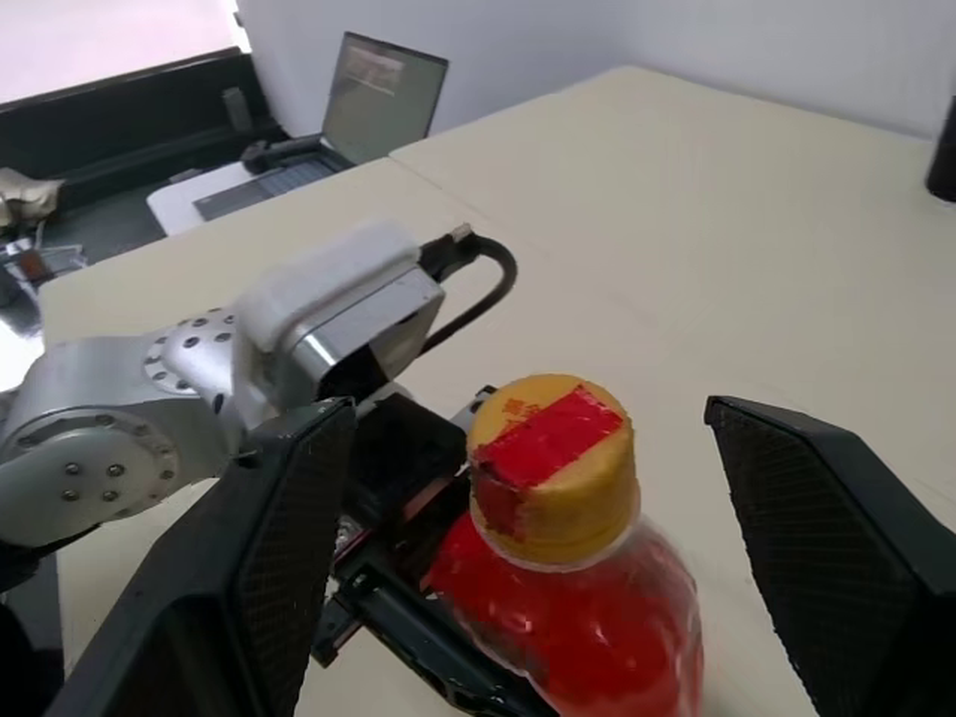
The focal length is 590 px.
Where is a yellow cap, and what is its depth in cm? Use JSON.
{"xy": [556, 493], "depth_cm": 9.3}
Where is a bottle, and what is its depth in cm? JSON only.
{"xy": [559, 631], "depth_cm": 11.4}
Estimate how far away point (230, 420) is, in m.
0.192
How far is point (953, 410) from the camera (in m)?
0.329
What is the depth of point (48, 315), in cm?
51.2
